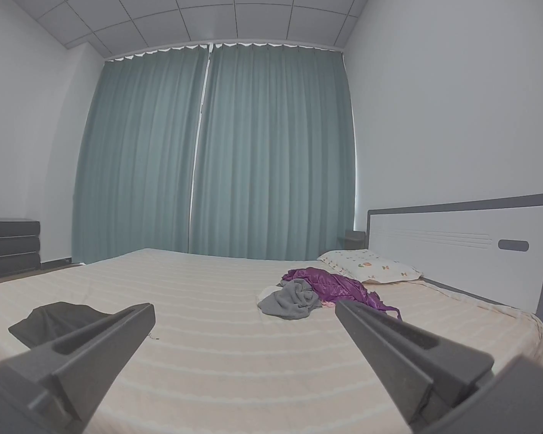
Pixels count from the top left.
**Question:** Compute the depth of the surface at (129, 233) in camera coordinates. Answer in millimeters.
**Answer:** 1832 millimeters

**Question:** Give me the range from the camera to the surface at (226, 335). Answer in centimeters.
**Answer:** 50.6 centimeters

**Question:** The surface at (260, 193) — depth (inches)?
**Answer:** 77.3 inches

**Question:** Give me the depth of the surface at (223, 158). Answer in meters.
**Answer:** 1.922 meters

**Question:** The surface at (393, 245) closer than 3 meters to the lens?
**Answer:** Yes

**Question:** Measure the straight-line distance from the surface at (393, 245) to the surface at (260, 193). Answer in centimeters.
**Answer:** 125.1 centimeters

